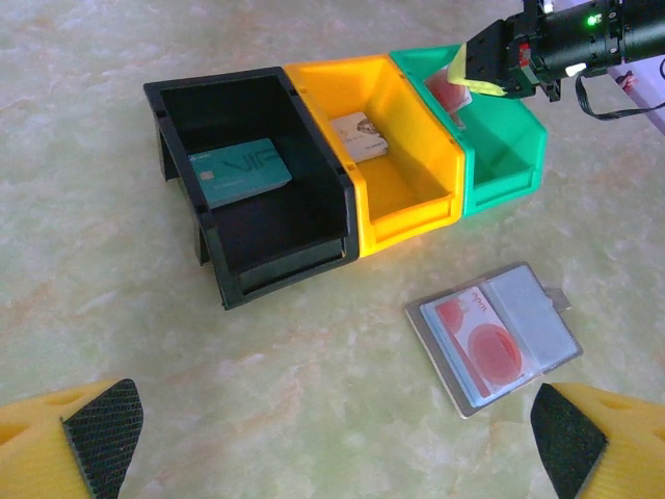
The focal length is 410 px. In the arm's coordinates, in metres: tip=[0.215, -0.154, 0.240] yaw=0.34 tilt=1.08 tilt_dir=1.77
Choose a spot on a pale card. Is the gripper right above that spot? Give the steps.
Pale card: pixel (361, 137)
Where the gripper would land: (252, 455)
Error right in the picture ~ 0.076 m
Error up in the picture ~ 0.307 m
Picture right, in the arm's axes = (cos(yaw), sin(yaw)) = (cos(0.34), sin(0.34)) = (0.943, 0.333)
Picture up, in the arm's axes = (-sin(yaw), cos(yaw)) = (-0.333, 0.943)
Move = error right * picture right + error up * picture up = 0.076 * (0.943, 0.333) + 0.307 * (-0.333, 0.943) = (-0.031, 0.315) m
Target = tip + move = (0.215, -0.154) + (-0.031, 0.315) = (0.184, 0.161) m
Length of the move = sqrt((-0.031)**2 + 0.315**2) = 0.317 m
Lined up (within 0.02 m)? 0.317 >= 0.02, so no
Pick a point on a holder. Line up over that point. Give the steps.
Holder: pixel (536, 316)
Where the gripper would land: (252, 455)
Error right in the picture ~ 0.255 m
Error up in the picture ~ 0.129 m
Picture right, in the arm's axes = (cos(yaw), sin(yaw)) = (cos(0.34), sin(0.34)) = (0.943, 0.333)
Picture up, in the arm's axes = (-sin(yaw), cos(yaw)) = (-0.333, 0.943)
Move = error right * picture right + error up * picture up = 0.255 * (0.943, 0.333) + 0.129 * (-0.333, 0.943) = (0.198, 0.207) m
Target = tip + move = (0.215, -0.154) + (0.198, 0.207) = (0.413, 0.053) m
Length of the move = sqrt(0.198**2 + 0.207**2) = 0.286 m
Lined up to begin with (within 0.02 m)? 0.286 >= 0.02, so no
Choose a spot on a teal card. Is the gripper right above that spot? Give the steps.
Teal card: pixel (239, 172)
Where the gripper would land: (252, 455)
Error right in the picture ~ -0.042 m
Error up in the picture ~ 0.233 m
Picture right, in the arm's axes = (cos(yaw), sin(yaw)) = (cos(0.34), sin(0.34)) = (0.943, 0.333)
Picture up, in the arm's axes = (-sin(yaw), cos(yaw)) = (-0.333, 0.943)
Move = error right * picture right + error up * picture up = -0.042 * (0.943, 0.333) + 0.233 * (-0.333, 0.943) = (-0.117, 0.206) m
Target = tip + move = (0.215, -0.154) + (-0.117, 0.206) = (0.098, 0.052) m
Length of the move = sqrt((-0.117)**2 + 0.206**2) = 0.237 m
Lined up (within 0.02 m)? 0.237 >= 0.02, so no
